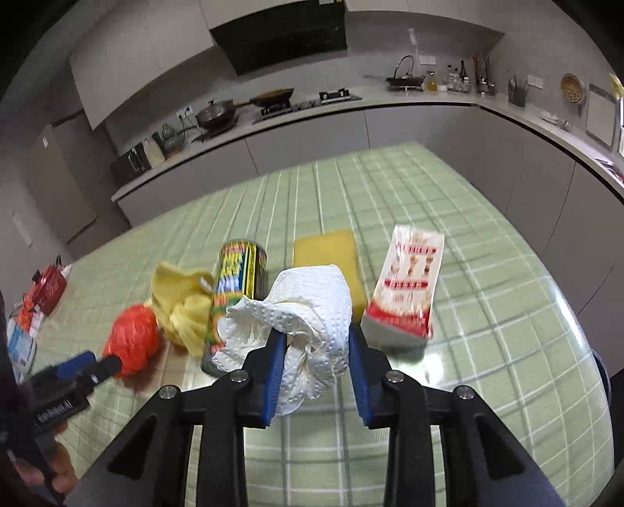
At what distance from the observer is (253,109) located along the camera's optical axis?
5.208 feet

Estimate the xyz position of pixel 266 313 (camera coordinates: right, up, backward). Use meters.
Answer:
(-0.022, -0.020, -0.107)

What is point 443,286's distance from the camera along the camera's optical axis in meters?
0.20

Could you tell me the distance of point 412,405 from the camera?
6.0 centimetres

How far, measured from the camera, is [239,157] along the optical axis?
1397mm

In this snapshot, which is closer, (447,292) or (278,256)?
(447,292)

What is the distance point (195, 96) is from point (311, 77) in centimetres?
96.5

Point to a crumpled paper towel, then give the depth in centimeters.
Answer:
(300, 316), 10.2 centimeters

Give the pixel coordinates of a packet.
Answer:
(410, 289)

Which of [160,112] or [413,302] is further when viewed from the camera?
[160,112]

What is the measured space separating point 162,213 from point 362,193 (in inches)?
73.94

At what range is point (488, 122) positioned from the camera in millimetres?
1049

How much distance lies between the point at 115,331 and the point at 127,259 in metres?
0.29

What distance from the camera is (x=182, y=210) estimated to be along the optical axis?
1.506 feet

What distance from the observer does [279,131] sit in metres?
1.30

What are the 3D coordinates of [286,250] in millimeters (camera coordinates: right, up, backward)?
(-33, 22, -279)

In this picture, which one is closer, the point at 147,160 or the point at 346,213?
the point at 346,213

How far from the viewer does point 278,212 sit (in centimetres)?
34.4

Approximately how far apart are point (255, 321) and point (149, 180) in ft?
6.31
